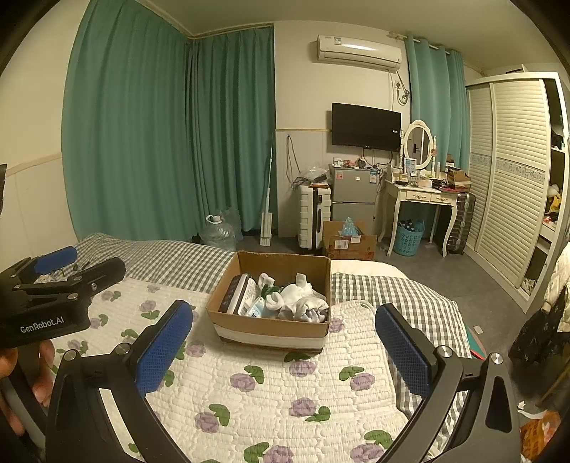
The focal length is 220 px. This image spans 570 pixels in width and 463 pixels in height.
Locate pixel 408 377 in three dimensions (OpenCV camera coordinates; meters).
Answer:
(0.054, 0.061, 0.070)

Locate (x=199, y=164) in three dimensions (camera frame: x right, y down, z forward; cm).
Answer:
(-91.8, -80.8, 216.9)

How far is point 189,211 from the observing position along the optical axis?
218.0 centimetres

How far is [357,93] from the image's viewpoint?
177.5 cm

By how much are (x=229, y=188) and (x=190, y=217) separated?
53.0 cm

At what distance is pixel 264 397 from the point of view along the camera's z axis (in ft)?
1.019

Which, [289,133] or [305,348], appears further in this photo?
[289,133]

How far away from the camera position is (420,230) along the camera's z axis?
6.250 feet

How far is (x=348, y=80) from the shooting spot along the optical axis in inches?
68.13

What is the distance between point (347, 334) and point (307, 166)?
77.26 inches

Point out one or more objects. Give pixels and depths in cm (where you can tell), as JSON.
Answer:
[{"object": "floor box", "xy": [351, 244], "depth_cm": 164.0}, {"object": "dressing table", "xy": [420, 199], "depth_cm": 172.5}, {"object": "suitcase", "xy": [314, 217], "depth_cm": 192.2}, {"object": "grey checked sheet", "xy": [171, 256], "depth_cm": 65.9}, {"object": "water jug", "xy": [219, 233]}, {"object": "wardrobe", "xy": [513, 171]}]

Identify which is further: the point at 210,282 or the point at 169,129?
the point at 169,129

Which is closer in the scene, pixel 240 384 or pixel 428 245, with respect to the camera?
pixel 240 384

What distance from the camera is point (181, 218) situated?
6.639 ft

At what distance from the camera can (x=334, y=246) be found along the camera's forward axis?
5.443 ft

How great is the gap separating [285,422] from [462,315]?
1629 millimetres

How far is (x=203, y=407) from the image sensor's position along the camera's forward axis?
27.3 centimetres

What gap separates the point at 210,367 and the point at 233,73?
2.529 m
